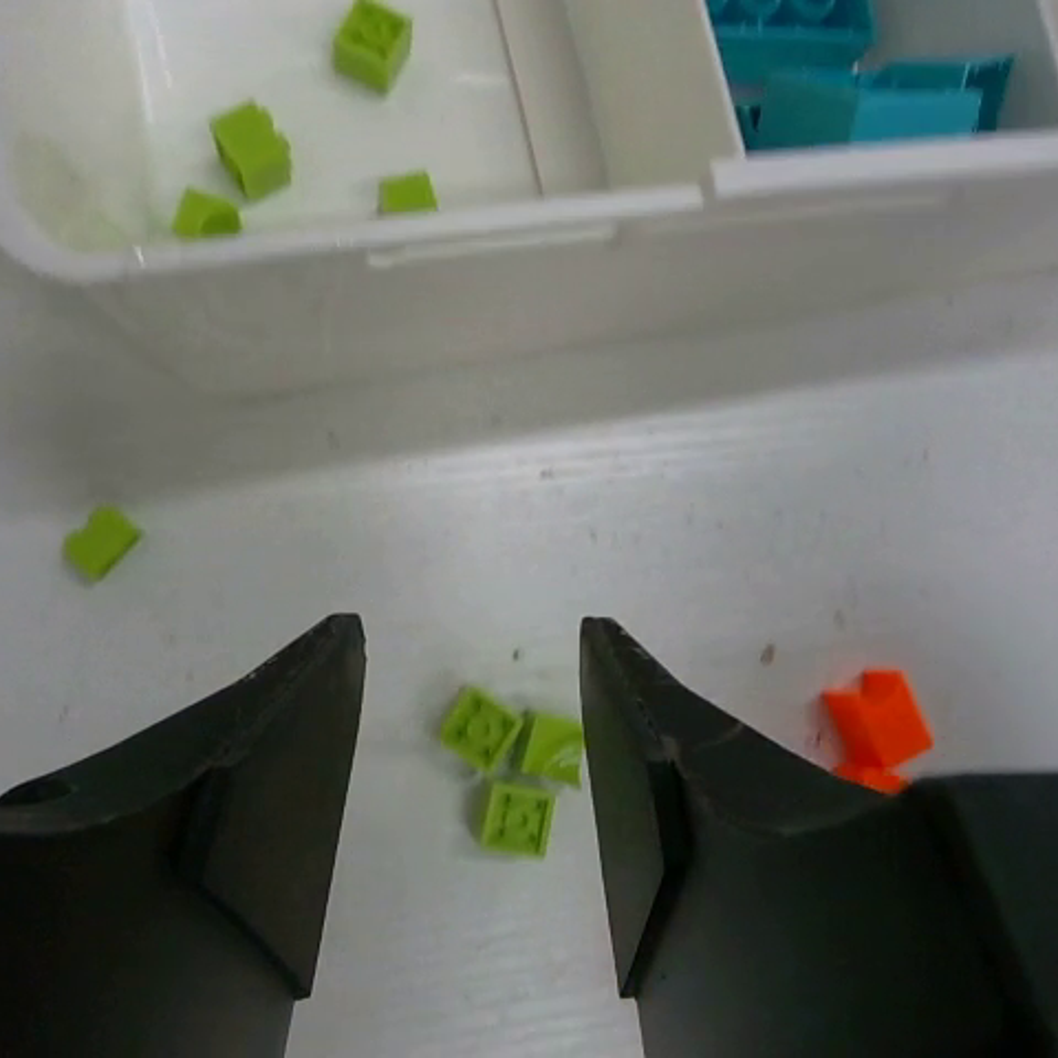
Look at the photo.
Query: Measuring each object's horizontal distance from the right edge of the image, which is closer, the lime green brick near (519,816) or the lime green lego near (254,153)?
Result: the lime green brick
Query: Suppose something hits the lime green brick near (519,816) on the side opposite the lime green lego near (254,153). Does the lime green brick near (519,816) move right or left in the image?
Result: left
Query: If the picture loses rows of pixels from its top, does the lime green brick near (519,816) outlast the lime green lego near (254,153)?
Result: yes
